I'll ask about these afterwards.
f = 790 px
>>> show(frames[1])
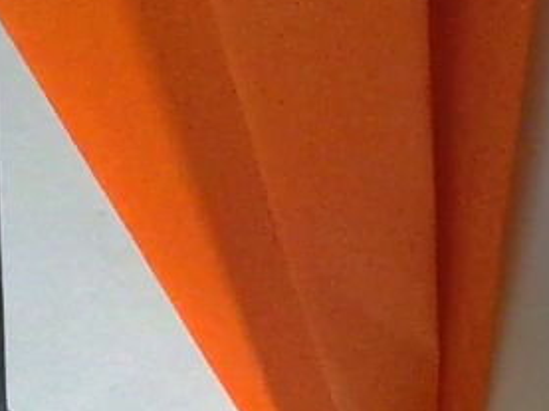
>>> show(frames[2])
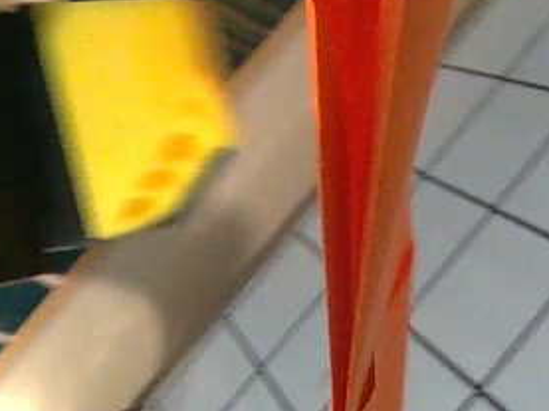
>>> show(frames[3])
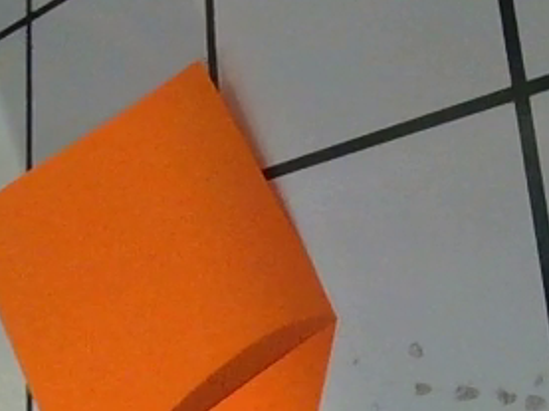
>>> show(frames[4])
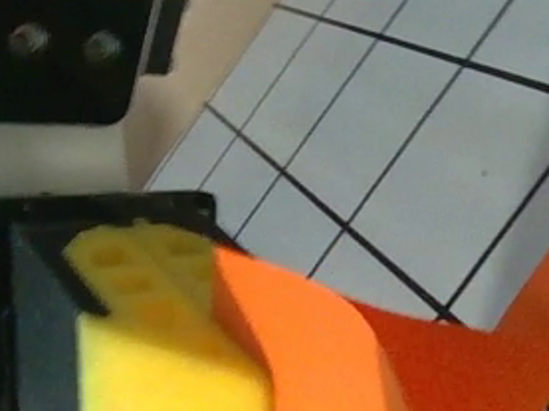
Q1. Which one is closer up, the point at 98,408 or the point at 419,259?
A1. The point at 98,408 is closer to the camera.

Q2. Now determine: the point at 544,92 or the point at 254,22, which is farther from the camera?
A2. Looks like the point at 254,22.

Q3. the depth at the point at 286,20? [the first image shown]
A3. About 78 mm from the camera.

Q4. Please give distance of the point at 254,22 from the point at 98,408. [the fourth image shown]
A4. Somewhere around 566 mm.

